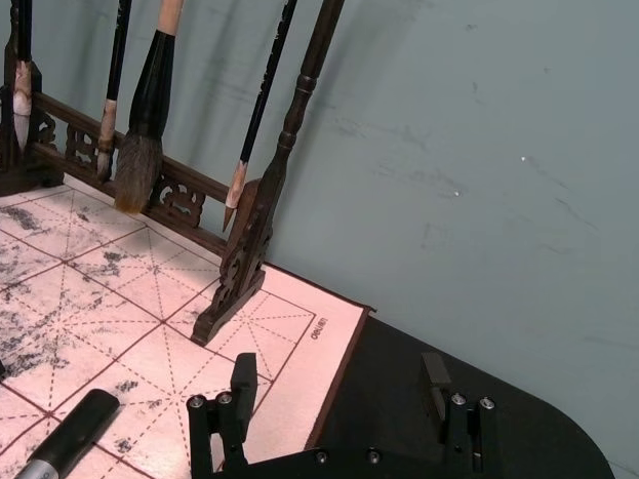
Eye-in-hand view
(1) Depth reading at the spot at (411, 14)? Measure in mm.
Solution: 346 millimeters
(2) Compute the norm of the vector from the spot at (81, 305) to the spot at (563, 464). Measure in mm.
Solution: 406 millimeters
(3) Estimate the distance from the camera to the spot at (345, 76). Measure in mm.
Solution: 378 millimeters
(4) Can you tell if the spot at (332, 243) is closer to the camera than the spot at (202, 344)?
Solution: No
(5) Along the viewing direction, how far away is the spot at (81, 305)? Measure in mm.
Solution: 309 millimeters
